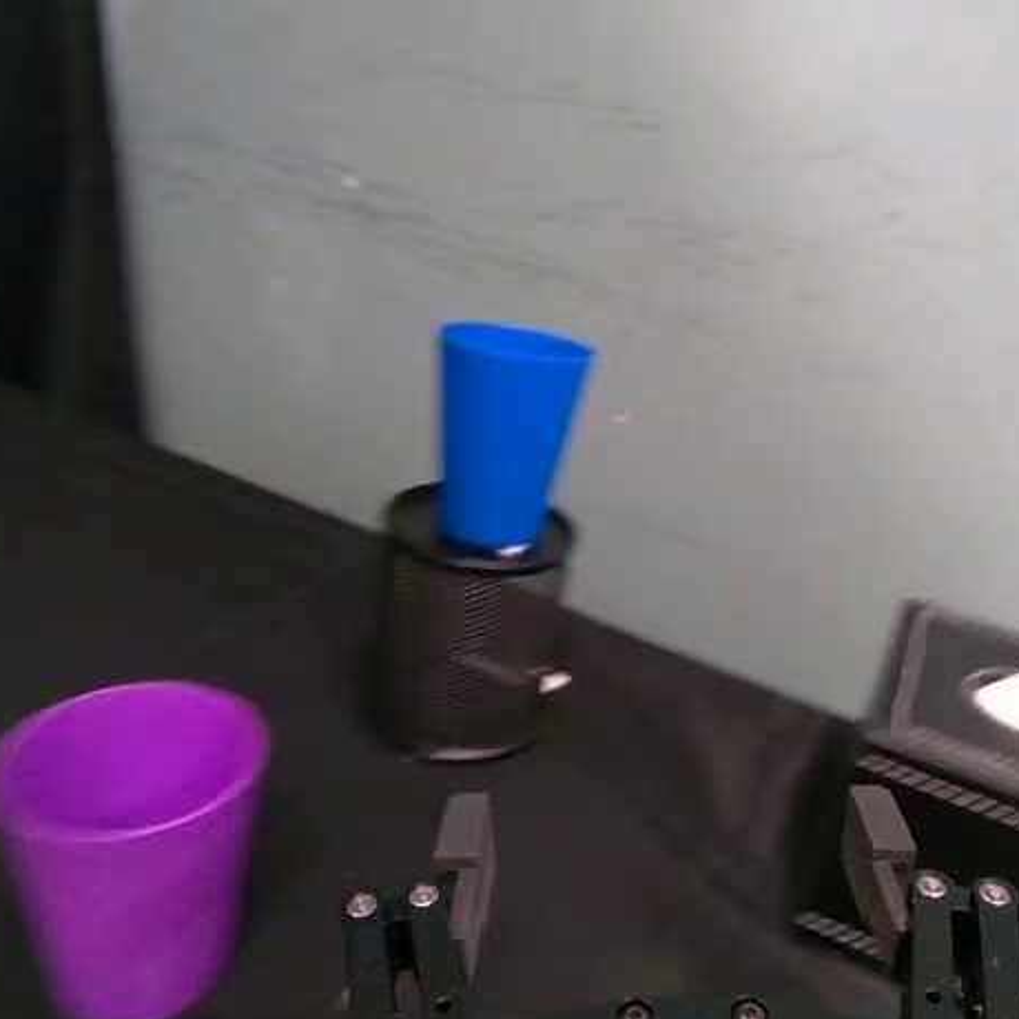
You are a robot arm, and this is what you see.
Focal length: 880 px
Q1. Quick one: depth of the purple cup at pixel (116,796)? Use a full sentence.
A1. Seen from the camera, the purple cup at pixel (116,796) lies at a depth of 25.4 centimeters.

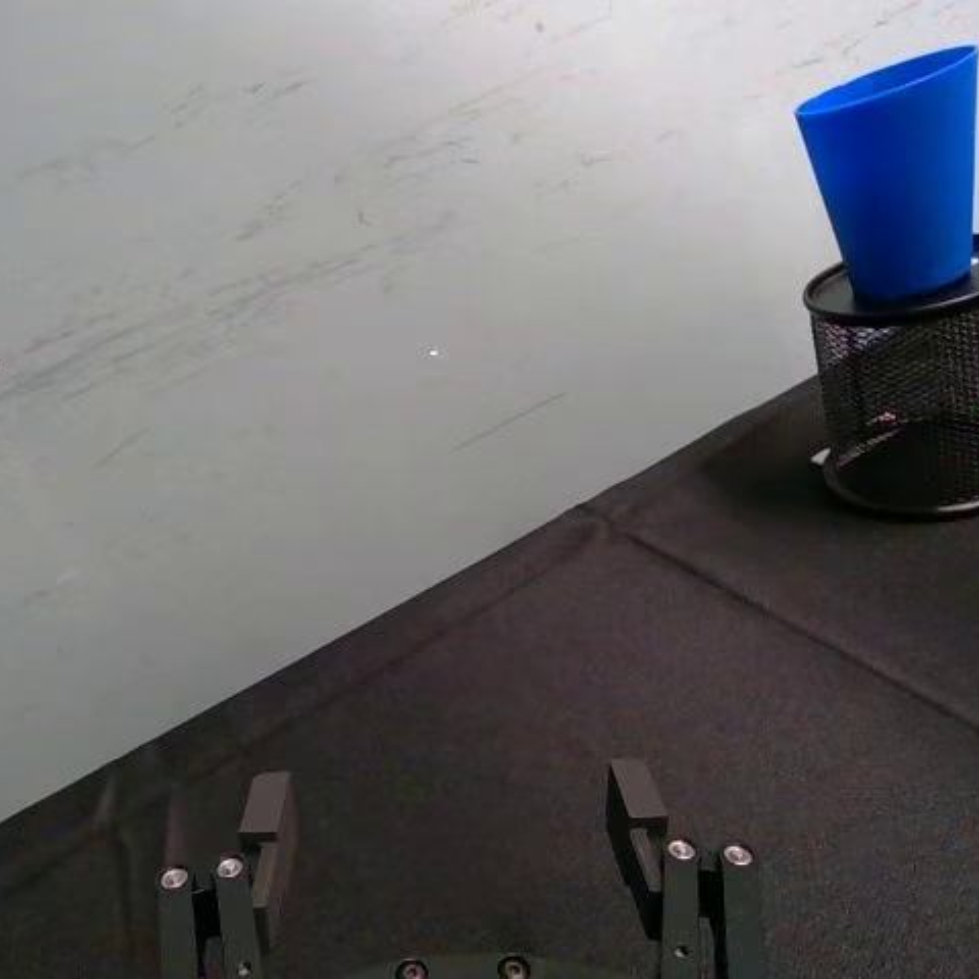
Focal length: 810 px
Q2. Quick one: depth of the blue cup? Use a full sentence.
A2. Seen from the camera, the blue cup lies at a depth of 29.4 centimeters.

